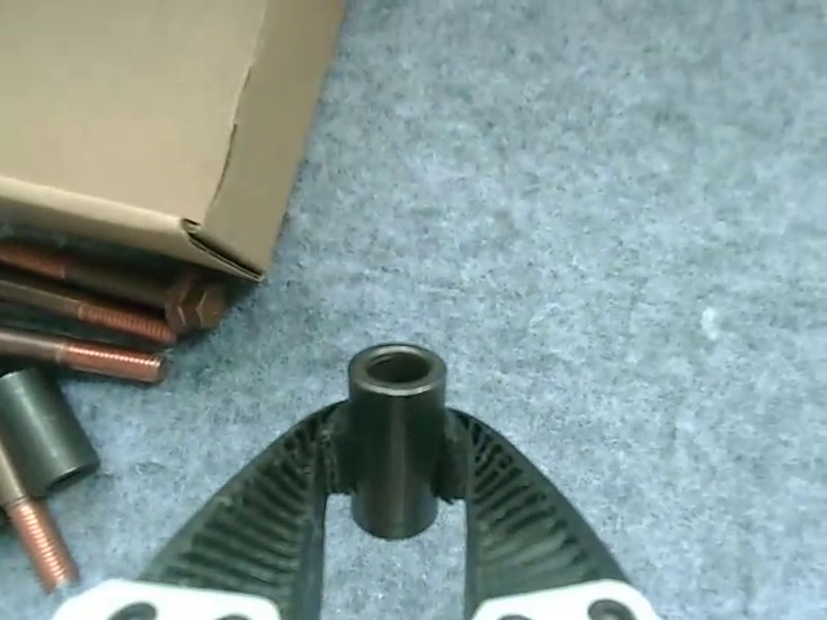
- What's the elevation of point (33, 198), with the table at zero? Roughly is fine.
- 6 centimeters.
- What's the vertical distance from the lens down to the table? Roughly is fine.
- 17 centimeters.
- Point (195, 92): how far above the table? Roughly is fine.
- 5 centimeters.
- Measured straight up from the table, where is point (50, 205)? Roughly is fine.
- 5 centimeters.
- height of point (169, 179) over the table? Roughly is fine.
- 5 centimeters.
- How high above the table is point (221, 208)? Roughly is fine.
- 5 centimeters.
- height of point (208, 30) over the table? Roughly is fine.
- 5 centimeters.
